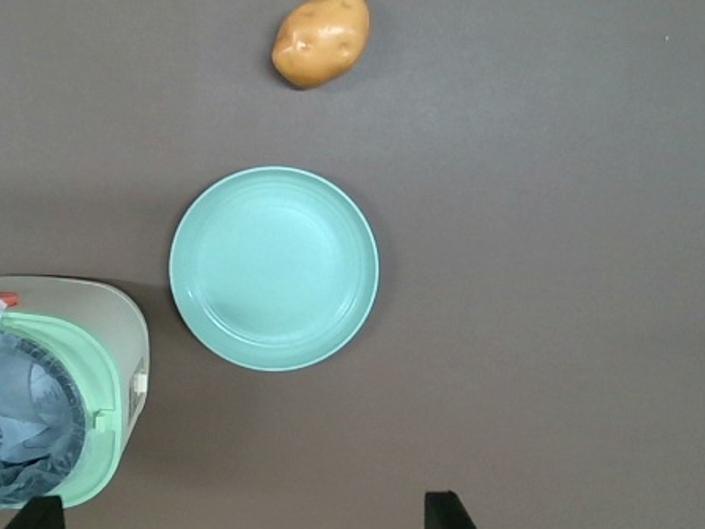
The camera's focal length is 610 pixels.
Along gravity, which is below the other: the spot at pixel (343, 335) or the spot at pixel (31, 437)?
The spot at pixel (343, 335).
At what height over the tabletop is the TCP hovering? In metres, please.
Around 0.455 m.
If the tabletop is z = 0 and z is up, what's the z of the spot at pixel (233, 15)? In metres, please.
Around 0.000 m.
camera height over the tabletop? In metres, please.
Around 0.595 m.
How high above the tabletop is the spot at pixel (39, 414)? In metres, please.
Around 0.156 m.
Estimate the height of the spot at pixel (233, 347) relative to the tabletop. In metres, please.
Around 0.015 m.
